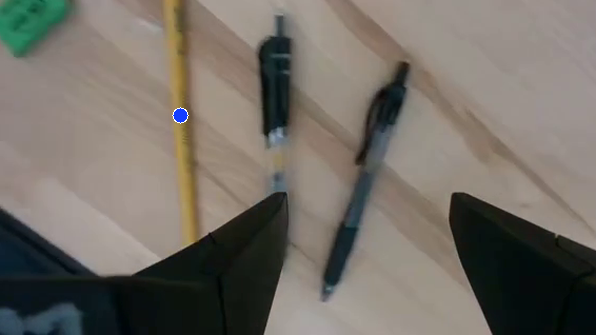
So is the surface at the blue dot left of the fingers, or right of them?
Left.
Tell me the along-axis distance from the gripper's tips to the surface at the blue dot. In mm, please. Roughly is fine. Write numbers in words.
Seventy-four millimetres.
